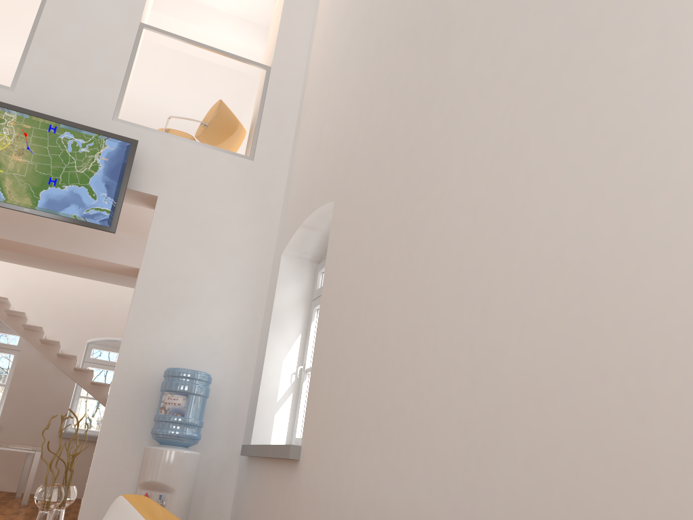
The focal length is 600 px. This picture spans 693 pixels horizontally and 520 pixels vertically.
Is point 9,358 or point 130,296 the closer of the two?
point 130,296

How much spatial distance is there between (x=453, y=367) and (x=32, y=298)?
10.3m

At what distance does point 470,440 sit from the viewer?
198 centimetres

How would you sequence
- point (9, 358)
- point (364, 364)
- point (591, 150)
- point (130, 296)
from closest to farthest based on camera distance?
point (591, 150)
point (364, 364)
point (130, 296)
point (9, 358)

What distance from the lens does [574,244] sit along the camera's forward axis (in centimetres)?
172

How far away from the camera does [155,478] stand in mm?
4312

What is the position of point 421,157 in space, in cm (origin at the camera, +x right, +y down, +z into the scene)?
(36, -49, 289)

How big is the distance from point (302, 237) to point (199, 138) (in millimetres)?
1512

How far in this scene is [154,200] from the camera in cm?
542

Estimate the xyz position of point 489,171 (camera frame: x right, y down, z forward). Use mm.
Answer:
(540, -333, 2263)

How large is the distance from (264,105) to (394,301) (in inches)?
149

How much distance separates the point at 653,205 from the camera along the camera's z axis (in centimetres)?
148

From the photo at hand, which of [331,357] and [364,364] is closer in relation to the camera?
[364,364]

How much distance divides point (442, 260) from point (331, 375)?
122 cm

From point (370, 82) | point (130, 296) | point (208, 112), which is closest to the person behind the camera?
point (370, 82)

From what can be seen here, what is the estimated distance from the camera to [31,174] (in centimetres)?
485

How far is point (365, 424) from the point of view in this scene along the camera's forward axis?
110 inches

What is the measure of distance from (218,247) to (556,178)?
3979 millimetres

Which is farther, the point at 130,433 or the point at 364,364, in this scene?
the point at 130,433

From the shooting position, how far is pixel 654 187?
149cm

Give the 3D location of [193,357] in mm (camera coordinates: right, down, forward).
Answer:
(-1288, 819, 5064)

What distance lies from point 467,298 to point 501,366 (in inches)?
13.8

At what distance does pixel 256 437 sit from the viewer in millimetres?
4778
